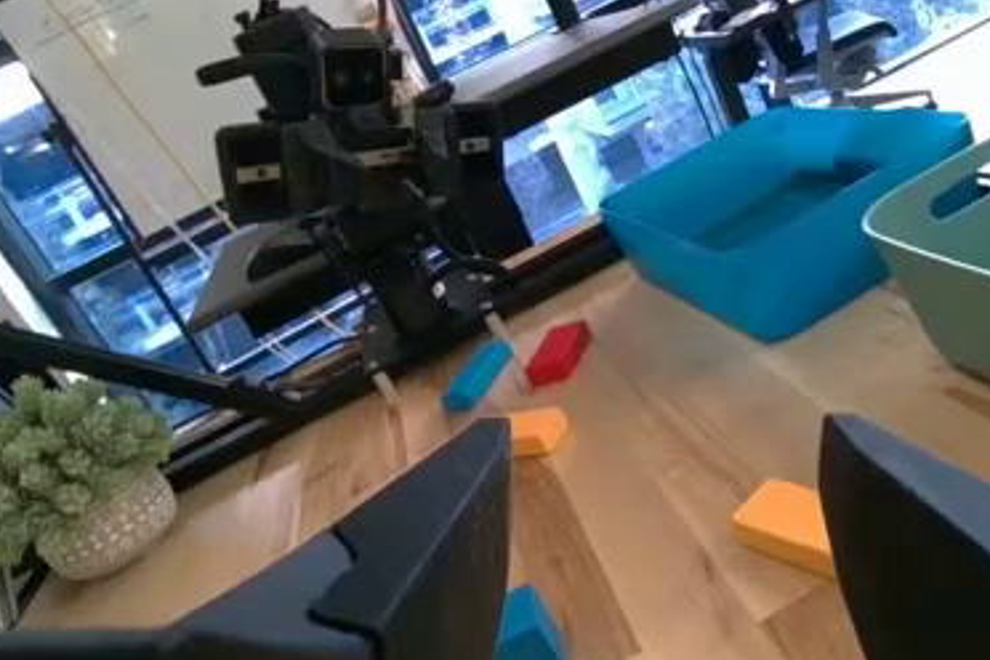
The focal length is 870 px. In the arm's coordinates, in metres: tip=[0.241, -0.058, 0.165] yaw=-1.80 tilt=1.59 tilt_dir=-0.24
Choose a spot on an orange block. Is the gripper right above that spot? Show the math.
Orange block: pixel (775, 522)
Spot straight below the gripper: below the picture
Offset right in the picture ≈ 0.001 m
Offset up in the picture ≈ 0.210 m
Picture right, in the arm's axes = (cos(yaw), sin(yaw)) = (cos(-1.80), sin(-1.80)) = (-0.227, -0.974)
Picture up, in the arm's axes = (-sin(yaw), cos(yaw)) = (0.974, -0.227)
Move = offset right * picture right + offset up * picture up = 0.001 * (-0.227, -0.974) + 0.210 * (0.974, -0.227) = (0.204, -0.049) m
Target = tip + move = (0.241, -0.058) + (0.204, -0.049) = (0.445, -0.107) m
Distance to move = sqrt(0.204^2 + (-0.049)^2) = 0.210 m
Lined up (within 0.02 m)? 0.210 >= 0.02, so no
